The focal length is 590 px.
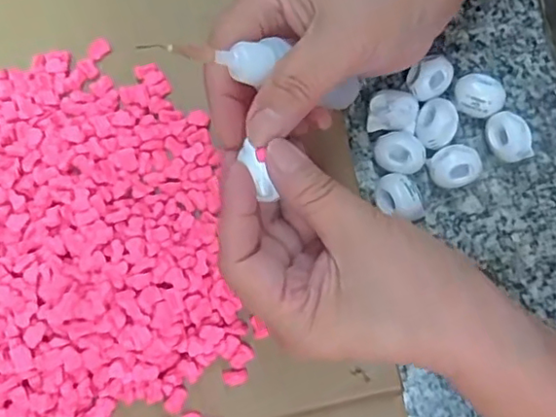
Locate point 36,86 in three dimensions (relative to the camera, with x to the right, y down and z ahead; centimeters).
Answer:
(-12.5, -6.4, 32.1)

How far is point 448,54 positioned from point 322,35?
115 millimetres

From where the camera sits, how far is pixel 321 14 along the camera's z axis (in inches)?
9.09

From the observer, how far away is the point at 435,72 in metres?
0.293

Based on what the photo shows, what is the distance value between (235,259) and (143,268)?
0.070 m

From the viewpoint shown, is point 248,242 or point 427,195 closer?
point 248,242

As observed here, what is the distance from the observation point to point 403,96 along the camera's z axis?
0.961 feet

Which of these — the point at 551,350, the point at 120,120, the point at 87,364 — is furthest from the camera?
the point at 120,120

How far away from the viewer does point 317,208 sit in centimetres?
22.4

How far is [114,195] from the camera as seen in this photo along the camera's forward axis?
299 mm

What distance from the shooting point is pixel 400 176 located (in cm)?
29.0

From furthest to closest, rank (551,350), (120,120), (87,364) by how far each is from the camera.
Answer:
(120,120), (87,364), (551,350)

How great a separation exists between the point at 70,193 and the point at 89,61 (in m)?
0.074

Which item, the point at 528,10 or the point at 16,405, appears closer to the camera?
the point at 16,405

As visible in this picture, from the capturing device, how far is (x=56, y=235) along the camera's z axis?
292mm

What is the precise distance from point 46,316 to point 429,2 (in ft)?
0.720

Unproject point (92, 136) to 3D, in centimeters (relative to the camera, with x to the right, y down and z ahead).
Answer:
(-9.3, -3.7, 30.9)

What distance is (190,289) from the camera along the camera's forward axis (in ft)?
0.919

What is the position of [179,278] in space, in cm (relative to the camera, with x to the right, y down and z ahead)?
(-4.5, 3.2, 28.1)

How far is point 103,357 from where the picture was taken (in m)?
0.279

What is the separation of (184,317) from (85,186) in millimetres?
83

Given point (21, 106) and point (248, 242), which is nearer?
point (248, 242)

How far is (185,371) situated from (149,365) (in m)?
0.017
